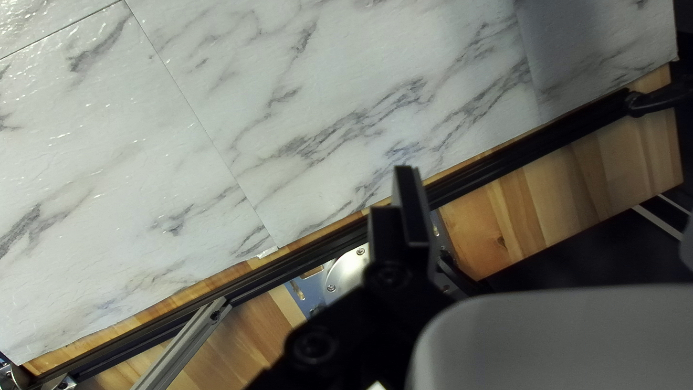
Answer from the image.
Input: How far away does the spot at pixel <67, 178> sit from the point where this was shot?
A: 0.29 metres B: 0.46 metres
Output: B
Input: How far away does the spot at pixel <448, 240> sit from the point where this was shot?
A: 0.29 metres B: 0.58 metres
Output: B
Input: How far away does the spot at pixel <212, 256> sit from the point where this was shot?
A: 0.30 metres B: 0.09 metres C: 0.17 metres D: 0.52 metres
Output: D
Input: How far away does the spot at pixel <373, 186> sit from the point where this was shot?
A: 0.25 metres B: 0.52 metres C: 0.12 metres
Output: B
